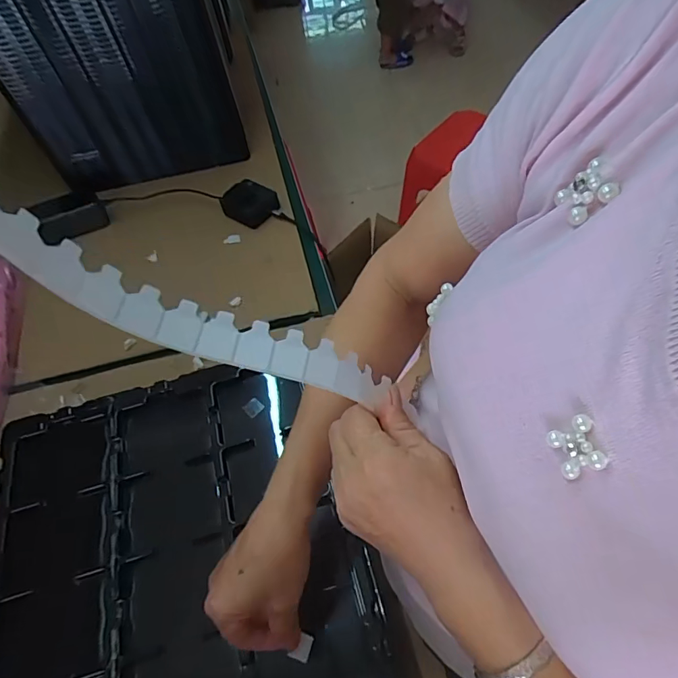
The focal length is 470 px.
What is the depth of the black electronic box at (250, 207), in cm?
85.9
